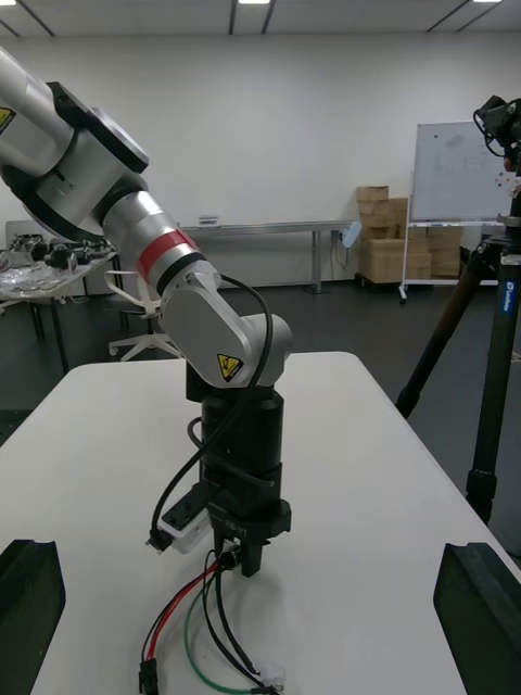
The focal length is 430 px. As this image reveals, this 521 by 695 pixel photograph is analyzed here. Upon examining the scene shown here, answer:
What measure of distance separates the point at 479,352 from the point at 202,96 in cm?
390.2

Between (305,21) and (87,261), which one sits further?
(305,21)

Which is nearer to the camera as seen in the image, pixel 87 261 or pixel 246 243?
pixel 87 261

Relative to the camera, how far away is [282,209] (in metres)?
5.045

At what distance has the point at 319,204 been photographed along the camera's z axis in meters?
5.056

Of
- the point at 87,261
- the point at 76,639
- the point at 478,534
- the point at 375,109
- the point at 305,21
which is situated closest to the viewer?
the point at 76,639

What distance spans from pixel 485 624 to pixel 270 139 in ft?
17.547

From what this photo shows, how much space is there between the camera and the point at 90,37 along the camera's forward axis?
4.507 m

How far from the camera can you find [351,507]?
1.894 ft

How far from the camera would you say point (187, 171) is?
15.969 ft

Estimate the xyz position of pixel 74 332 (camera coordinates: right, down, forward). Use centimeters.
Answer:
(-168.5, -14.8, 398.2)

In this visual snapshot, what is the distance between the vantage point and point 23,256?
3353 millimetres

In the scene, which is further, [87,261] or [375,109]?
[375,109]

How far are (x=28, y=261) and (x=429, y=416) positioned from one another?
3125mm

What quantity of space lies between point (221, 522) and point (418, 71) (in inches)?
225.23

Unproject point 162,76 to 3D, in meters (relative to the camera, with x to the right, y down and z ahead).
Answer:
(-1.005, -2.969, 4.607)

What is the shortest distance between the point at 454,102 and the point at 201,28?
2.932 metres

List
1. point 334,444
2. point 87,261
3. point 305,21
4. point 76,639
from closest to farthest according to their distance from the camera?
point 76,639
point 334,444
point 87,261
point 305,21

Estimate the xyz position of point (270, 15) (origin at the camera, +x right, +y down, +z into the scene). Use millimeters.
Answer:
(166, -3373, 4271)

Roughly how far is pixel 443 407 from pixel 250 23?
14.170 feet

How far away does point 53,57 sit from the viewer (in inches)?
178.47

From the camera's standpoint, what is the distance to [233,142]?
4.825 m

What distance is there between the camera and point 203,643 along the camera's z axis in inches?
15.73
